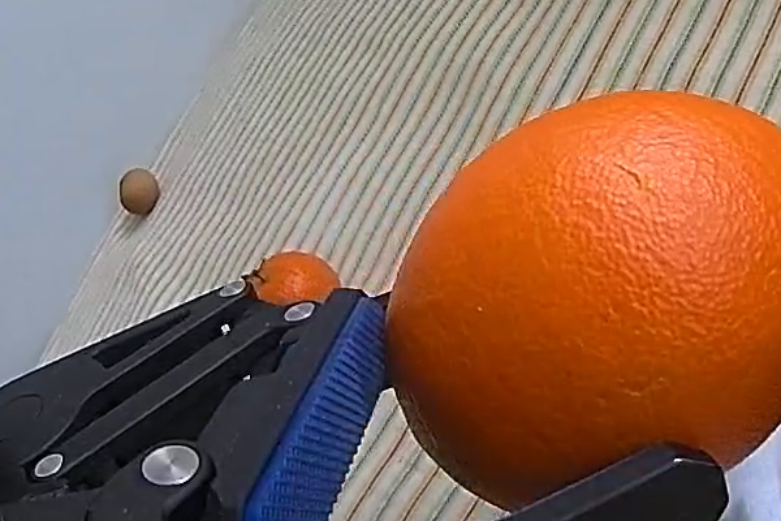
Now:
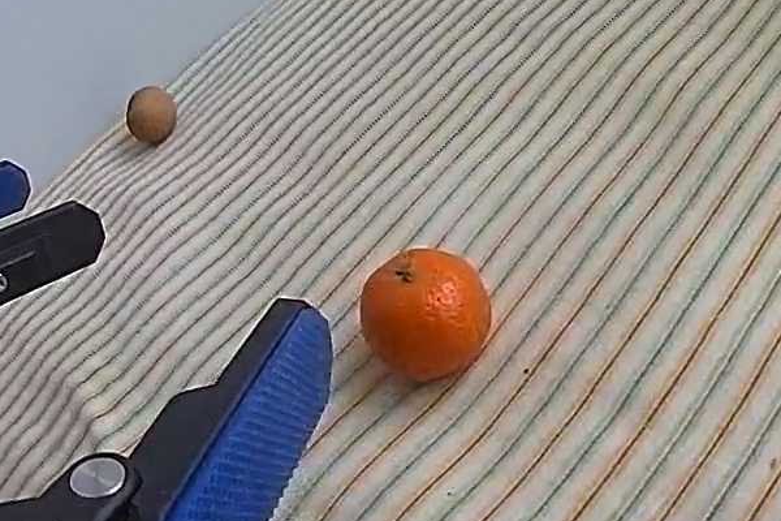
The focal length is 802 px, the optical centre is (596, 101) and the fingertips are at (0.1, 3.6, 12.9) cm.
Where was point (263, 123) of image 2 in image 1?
[211, 175]
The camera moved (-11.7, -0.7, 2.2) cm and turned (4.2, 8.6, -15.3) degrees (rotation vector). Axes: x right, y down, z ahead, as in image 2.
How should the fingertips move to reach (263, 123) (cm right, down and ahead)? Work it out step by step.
Same point in image 1: (211, 175)
Lens distortion: too large to triangulate
Estimated depth ≈ 32.0 cm
Right of the camera ≈ -14.2 cm
Down from the camera ≈ 0.9 cm
Offset = (right, down, depth) − fingertips = (-14.2, 0.9, 32.0) − (0.1, 3.6, 12.9) = (-14.3, -2.7, 19.1) cm
Would the fingertips close on that exact spot? no
